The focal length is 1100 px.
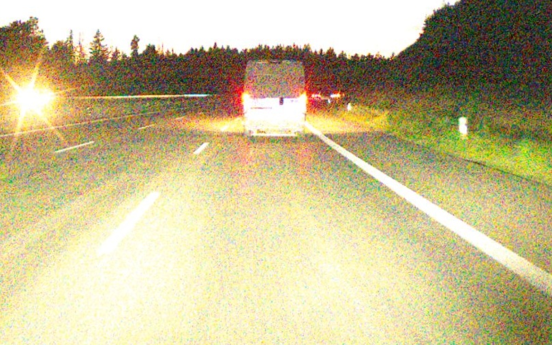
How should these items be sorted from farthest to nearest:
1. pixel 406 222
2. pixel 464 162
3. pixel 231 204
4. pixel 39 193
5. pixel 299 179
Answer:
pixel 464 162
pixel 299 179
pixel 39 193
pixel 231 204
pixel 406 222

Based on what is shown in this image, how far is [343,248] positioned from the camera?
11.2 meters

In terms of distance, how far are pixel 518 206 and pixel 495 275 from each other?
5975mm

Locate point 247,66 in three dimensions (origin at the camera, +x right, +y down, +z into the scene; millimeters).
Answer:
(-864, -3072, 33380)

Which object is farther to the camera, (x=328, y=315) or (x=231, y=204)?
(x=231, y=204)

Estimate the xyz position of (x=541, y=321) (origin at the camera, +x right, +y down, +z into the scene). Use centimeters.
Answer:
(184, 98, 776)

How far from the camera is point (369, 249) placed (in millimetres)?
11047

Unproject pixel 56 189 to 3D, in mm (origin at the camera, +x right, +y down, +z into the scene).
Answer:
(-3452, 259, 17308)

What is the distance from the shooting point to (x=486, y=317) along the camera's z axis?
25.7 feet

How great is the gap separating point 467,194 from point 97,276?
930 centimetres

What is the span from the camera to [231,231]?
40.7ft

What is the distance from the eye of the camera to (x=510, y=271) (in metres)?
9.90

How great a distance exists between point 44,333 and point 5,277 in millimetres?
2182

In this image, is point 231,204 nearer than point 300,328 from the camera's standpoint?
No

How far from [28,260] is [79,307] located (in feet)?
7.58

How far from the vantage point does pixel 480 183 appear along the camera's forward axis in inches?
776

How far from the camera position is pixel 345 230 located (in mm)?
12577

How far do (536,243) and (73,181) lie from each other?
9.30 metres

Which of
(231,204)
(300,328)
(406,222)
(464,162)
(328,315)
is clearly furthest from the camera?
(464,162)

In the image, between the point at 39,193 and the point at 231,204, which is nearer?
the point at 231,204

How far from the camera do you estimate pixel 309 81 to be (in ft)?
110

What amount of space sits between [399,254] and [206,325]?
3.70 meters

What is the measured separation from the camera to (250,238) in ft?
39.4
